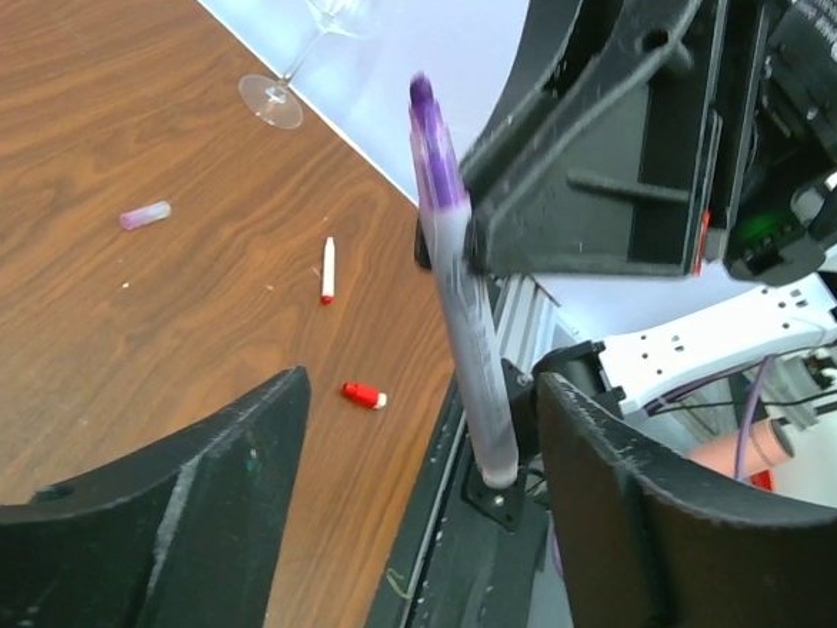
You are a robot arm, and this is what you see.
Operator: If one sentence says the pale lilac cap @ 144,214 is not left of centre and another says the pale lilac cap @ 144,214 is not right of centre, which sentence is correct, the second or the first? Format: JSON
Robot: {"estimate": "the second"}
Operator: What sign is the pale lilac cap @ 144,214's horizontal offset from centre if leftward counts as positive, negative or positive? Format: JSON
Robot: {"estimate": "positive"}
